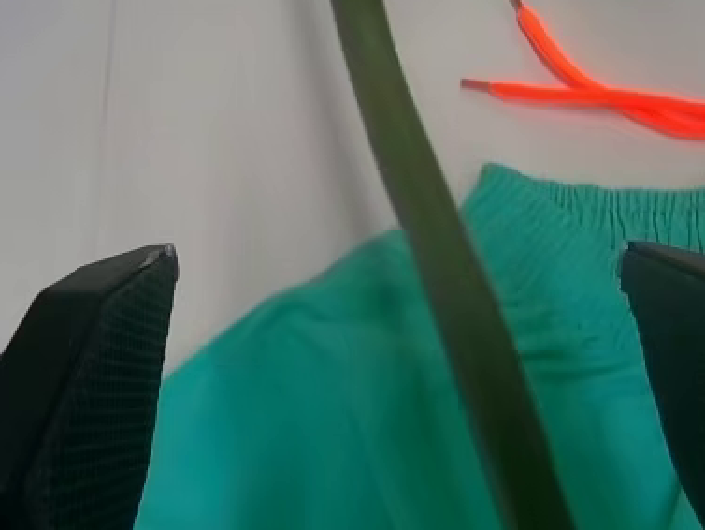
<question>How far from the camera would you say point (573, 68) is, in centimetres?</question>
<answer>22.2 cm.</answer>
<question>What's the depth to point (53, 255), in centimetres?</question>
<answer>28.2 cm.</answer>
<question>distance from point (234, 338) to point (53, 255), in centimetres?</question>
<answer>10.4 cm.</answer>
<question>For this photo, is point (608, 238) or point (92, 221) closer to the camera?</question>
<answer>Point (608, 238).</answer>
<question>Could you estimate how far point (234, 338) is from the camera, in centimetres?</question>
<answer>22.1 cm.</answer>
